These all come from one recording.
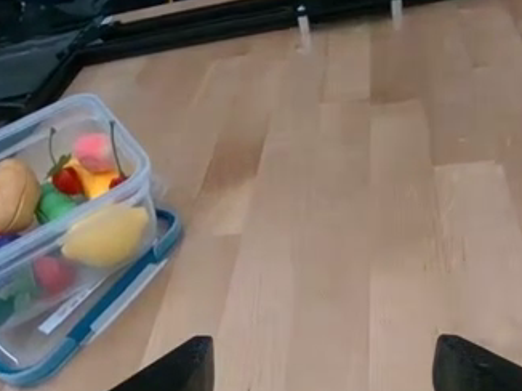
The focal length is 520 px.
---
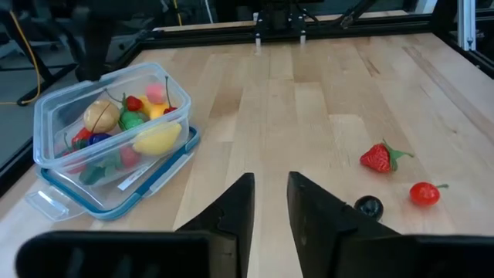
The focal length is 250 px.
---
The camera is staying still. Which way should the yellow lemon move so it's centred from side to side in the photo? Right
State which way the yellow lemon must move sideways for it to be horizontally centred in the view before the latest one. Right
